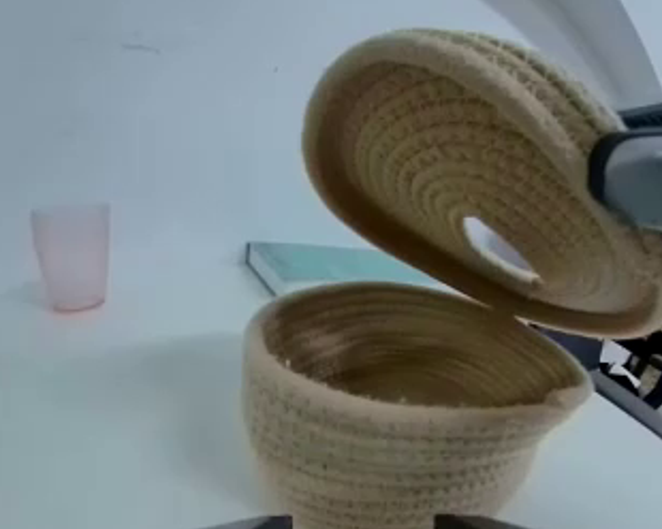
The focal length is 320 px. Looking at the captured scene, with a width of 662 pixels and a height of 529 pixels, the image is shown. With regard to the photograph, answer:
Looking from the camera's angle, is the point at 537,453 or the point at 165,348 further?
the point at 165,348

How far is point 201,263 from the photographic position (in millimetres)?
473

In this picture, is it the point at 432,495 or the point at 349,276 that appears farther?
the point at 349,276

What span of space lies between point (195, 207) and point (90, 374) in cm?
29.4

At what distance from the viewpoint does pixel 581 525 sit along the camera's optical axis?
0.405 feet

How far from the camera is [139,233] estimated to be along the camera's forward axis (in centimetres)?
42.9

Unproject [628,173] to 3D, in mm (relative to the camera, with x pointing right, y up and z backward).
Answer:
(80, 31, -70)

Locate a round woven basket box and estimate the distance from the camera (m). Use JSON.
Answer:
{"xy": [404, 414], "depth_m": 0.090}

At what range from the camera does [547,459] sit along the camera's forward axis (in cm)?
18.3

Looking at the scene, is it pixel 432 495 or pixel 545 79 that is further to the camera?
pixel 432 495

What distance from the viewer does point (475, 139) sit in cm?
11.6

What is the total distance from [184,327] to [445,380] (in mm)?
242

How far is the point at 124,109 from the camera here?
37.8cm

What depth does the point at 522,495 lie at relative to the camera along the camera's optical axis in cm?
14.9

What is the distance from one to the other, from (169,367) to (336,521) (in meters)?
0.183

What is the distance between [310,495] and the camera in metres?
0.107

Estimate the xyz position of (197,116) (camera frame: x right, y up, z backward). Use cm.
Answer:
(-17.5, 20.2, -42.1)
